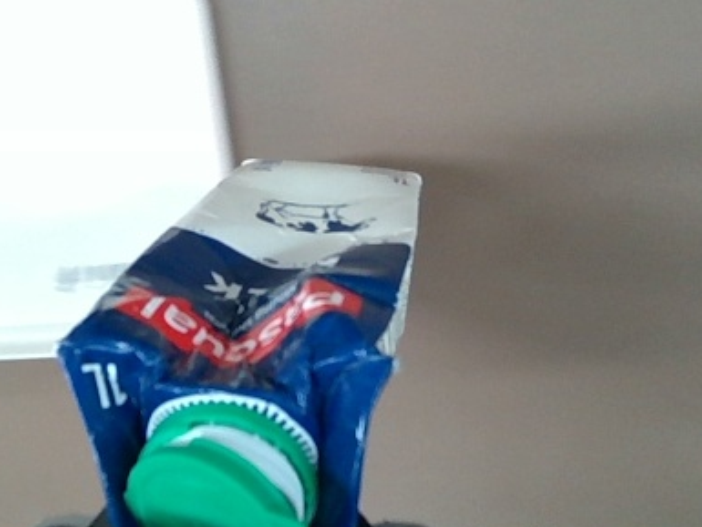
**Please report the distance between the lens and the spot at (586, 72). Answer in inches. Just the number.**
13.8

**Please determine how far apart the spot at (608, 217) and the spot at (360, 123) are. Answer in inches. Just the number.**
5.4

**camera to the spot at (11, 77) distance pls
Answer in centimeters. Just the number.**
36.2

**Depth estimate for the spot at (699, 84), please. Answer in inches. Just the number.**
13.7

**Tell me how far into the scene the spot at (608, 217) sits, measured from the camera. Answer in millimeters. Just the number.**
373

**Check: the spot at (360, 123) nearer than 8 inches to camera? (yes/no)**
No

